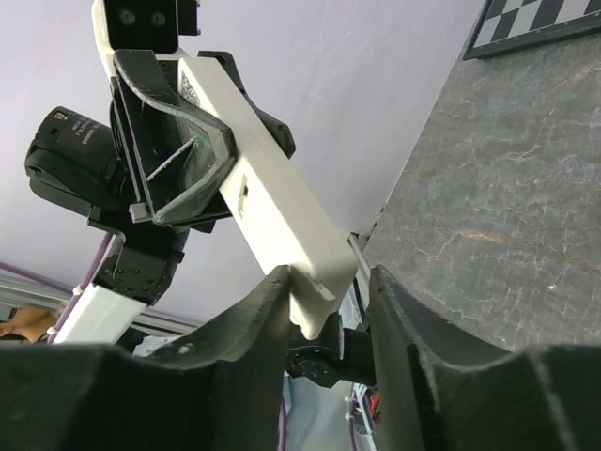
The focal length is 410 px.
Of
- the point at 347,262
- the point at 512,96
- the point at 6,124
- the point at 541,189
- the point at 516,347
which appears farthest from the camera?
the point at 6,124

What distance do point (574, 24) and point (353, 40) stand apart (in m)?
0.356

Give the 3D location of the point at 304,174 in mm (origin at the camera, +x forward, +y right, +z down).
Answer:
(725, 9, -91)

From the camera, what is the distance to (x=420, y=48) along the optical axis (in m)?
0.657

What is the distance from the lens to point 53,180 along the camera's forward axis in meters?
0.300

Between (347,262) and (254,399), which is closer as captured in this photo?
(254,399)

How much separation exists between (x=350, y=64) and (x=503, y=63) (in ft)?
0.841

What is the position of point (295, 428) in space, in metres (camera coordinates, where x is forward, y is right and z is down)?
(0.730, -0.008, 0.367)

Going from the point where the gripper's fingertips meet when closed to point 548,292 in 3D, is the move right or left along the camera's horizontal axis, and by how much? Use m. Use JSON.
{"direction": "right", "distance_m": 0.191}

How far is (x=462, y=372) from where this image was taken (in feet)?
0.136

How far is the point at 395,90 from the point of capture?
68.0cm

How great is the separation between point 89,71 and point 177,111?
53.9cm

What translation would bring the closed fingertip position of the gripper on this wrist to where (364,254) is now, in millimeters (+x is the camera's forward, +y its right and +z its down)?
(540, 100, 32)

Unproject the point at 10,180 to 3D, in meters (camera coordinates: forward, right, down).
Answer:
(0.685, -0.461, -0.071)

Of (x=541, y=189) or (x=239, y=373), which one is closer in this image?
(x=239, y=373)

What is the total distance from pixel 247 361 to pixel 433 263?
446 mm

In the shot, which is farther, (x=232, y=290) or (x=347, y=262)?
(x=232, y=290)

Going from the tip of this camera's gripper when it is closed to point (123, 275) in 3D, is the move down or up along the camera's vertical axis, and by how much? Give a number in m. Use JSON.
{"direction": "down", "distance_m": 0.026}

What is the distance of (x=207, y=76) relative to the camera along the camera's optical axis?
20.3 cm

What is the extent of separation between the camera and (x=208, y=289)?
0.796 m

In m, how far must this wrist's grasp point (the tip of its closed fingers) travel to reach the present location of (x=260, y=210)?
0.037

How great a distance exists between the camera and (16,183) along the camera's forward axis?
687mm

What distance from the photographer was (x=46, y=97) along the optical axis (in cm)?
64.1

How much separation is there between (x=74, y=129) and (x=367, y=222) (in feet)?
1.840

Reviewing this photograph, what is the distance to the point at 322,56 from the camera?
65.0 cm

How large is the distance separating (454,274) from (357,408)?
238 millimetres

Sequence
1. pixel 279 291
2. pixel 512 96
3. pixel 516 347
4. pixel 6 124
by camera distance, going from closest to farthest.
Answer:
pixel 279 291 < pixel 516 347 < pixel 512 96 < pixel 6 124
